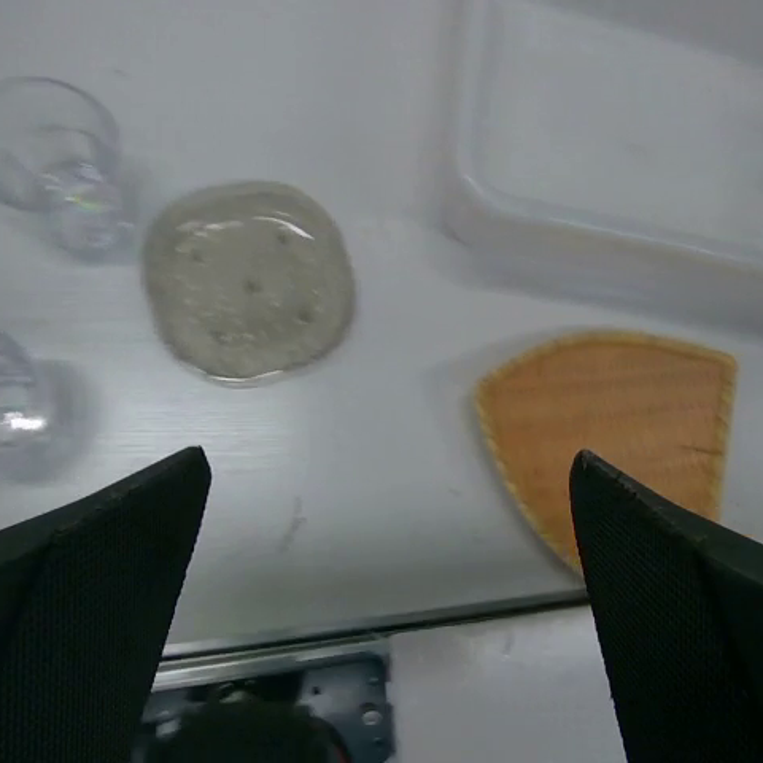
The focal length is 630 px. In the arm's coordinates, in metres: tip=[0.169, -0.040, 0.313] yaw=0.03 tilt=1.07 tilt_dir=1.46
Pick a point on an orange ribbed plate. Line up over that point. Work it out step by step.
Orange ribbed plate: at (635, 398)
Spot straight below the gripper: (294, 481)
Gap right in the image ≈ 0.264 m
Gap up in the image ≈ 0.069 m
Image right, in the arm's axes = (cos(yaw), sin(yaw)) = (cos(0.03), sin(0.03)) = (1.000, 0.030)
Image up, in the arm's axes = (-sin(yaw), cos(yaw)) = (-0.030, 1.000)
Move = gap right × image right + gap up × image up = 0.264 × (1.000, 0.030) + 0.069 × (-0.030, 1.000) = (0.262, 0.077) m
Goal = tip + move = (0.169, -0.040) + (0.262, 0.077) = (0.431, 0.037) m
Distance to move = √(0.262² + 0.077²) = 0.273 m
Lined up before moving (within 0.02 m)? 0.273 ≥ 0.02, so no
